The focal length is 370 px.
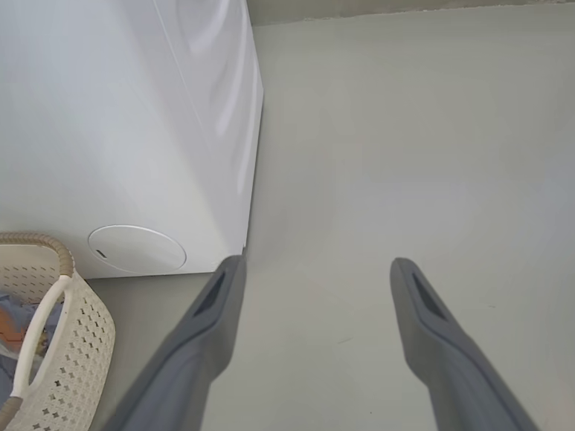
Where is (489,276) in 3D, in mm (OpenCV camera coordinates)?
(238, 73, 428)

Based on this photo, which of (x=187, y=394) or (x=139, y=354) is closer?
(x=187, y=394)

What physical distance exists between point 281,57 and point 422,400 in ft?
2.304

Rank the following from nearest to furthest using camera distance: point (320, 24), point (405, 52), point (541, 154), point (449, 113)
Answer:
point (541, 154)
point (449, 113)
point (405, 52)
point (320, 24)

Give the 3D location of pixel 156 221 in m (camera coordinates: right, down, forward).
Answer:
(-0.130, 0.006, 0.376)

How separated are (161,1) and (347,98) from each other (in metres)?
0.466

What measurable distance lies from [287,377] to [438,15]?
0.857 meters

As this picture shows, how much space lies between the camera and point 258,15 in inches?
35.01

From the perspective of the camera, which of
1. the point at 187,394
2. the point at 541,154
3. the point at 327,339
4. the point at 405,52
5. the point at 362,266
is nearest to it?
the point at 187,394

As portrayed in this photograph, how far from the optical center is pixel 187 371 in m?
0.065

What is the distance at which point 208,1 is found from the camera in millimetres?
377

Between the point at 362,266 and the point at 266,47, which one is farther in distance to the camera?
the point at 266,47

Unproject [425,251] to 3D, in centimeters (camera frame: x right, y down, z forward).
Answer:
(17.3, 4.6, 46.0)

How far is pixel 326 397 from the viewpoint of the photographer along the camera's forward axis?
0.374 m

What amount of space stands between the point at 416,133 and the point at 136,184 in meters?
0.447

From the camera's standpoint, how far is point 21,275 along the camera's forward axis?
0.431 meters

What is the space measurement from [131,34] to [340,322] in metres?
0.338

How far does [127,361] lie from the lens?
42.6 centimetres

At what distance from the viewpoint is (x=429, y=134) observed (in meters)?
0.591

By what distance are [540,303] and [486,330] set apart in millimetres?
72

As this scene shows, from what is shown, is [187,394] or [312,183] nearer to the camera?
[187,394]

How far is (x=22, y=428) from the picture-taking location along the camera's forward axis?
11.62 inches

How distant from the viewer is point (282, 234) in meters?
0.506
